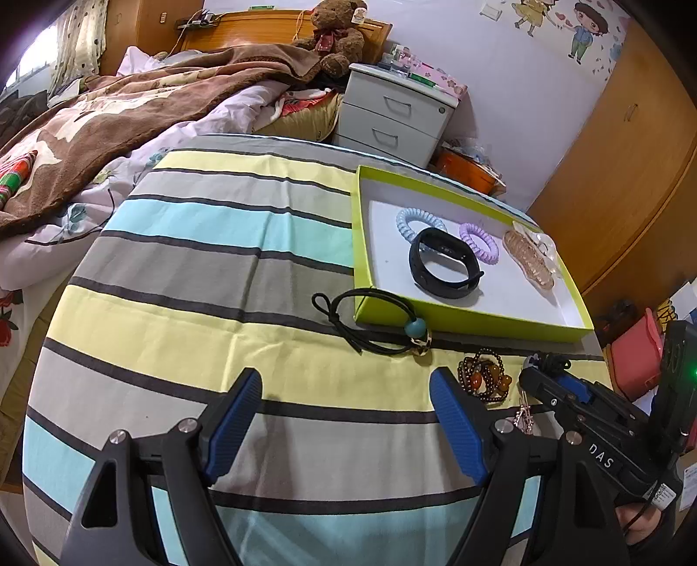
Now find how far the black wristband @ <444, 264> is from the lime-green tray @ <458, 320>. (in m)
about 0.075m

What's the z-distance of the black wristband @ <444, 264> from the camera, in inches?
about 8.7in

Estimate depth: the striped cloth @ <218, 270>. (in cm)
about 16.3cm

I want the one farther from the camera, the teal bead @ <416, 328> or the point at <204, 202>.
the point at <204, 202>

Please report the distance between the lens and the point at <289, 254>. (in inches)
about 7.3in

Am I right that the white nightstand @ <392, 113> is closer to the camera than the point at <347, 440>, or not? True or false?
false

